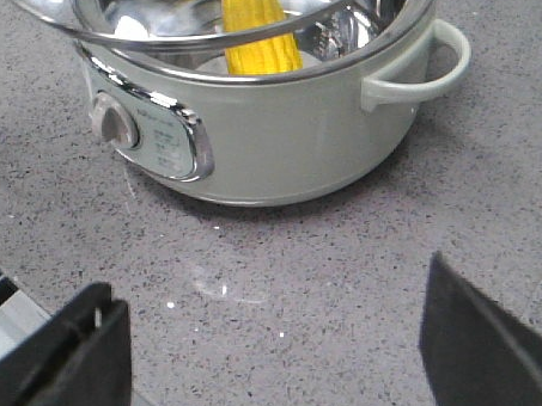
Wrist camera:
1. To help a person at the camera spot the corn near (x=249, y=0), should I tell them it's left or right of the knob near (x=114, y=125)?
Right.
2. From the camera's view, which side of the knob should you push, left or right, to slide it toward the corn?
Left.
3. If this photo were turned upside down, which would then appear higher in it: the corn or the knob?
The knob.
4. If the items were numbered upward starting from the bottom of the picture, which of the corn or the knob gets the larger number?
The corn.
